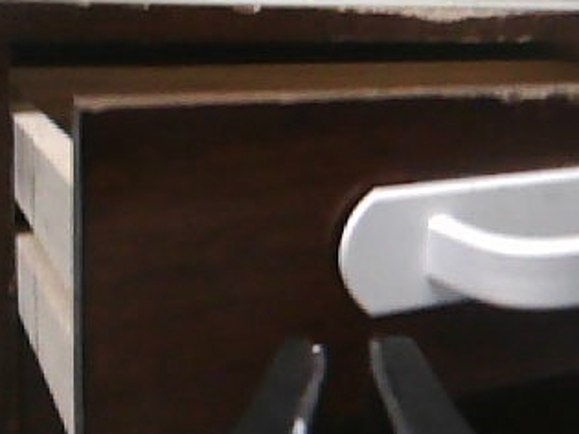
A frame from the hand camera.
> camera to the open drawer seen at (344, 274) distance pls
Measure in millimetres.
194 millimetres
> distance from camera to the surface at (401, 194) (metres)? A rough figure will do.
0.19 metres
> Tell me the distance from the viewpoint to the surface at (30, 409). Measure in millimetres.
301 millimetres
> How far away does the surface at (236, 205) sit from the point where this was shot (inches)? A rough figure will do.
7 inches
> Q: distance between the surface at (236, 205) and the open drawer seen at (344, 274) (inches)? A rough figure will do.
1 inch
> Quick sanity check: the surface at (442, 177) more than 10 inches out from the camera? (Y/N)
N
